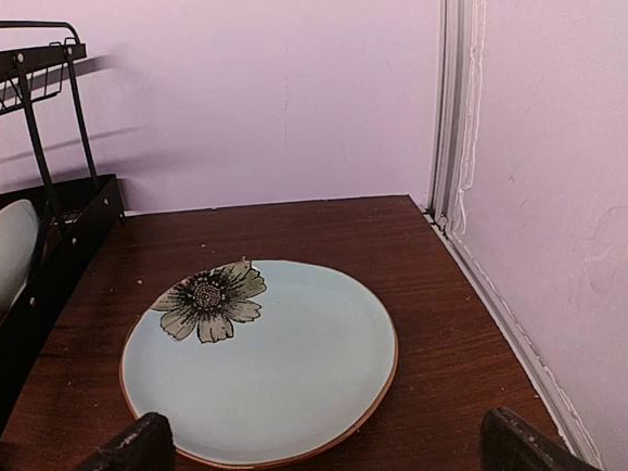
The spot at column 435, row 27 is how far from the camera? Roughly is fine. 16 inches
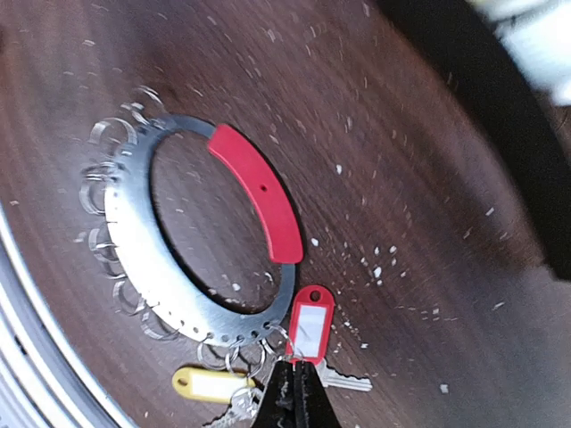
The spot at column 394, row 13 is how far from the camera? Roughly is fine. 6 inches
